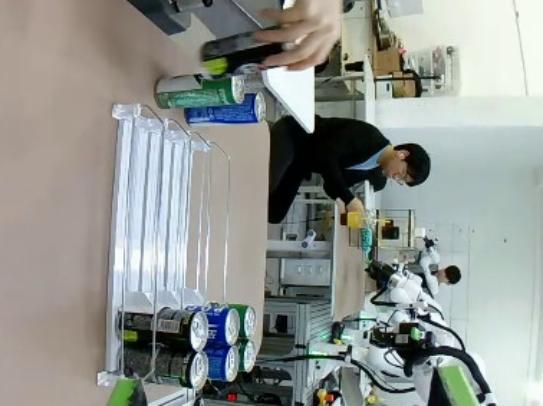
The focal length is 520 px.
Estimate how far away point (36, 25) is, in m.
0.522
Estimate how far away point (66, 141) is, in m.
0.583
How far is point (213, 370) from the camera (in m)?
0.708
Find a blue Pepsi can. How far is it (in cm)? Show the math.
Location: (221, 316)
Edges: (213, 304), (213, 345)
Size in the image = 345 - 304 = 41 px
Real size: about 5.6 cm
Depth = focal length * real size / size in the image = 520 * 5.6 / 41 = 71.0 cm
